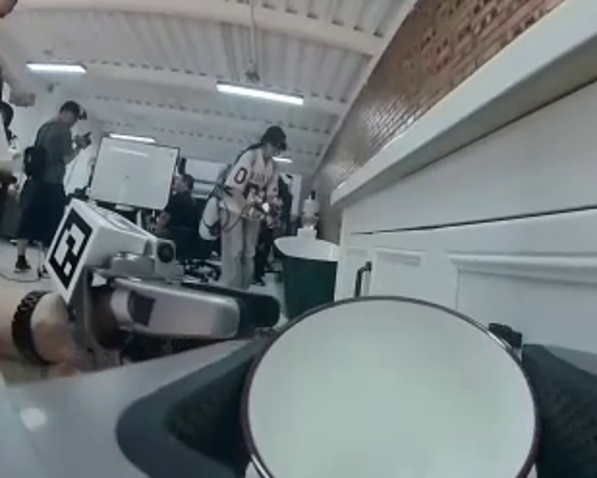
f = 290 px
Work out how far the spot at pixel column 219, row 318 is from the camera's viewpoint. 18.8 centimeters, roughly.
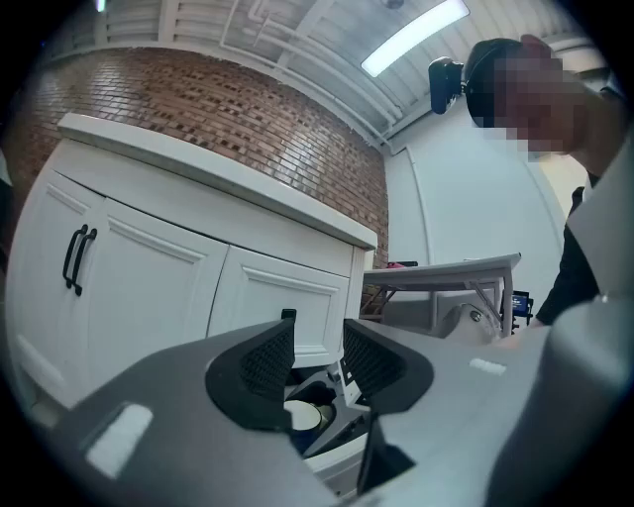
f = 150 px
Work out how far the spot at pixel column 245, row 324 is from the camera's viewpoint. 24.4 centimeters, roughly.
